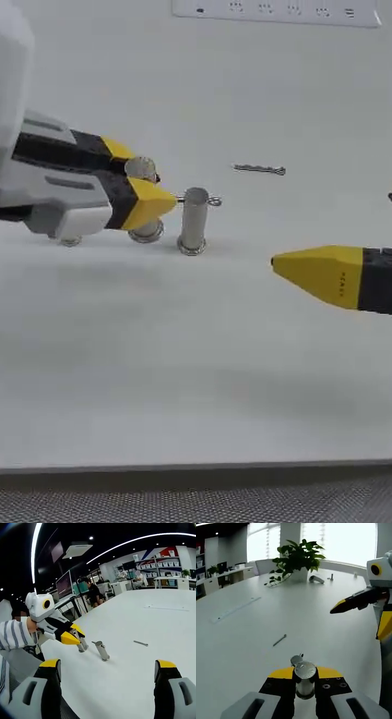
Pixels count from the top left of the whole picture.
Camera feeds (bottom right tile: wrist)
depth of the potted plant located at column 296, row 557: 0.728 metres
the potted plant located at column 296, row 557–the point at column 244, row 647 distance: 0.731 metres
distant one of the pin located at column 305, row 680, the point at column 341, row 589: The point at column 341, row 589
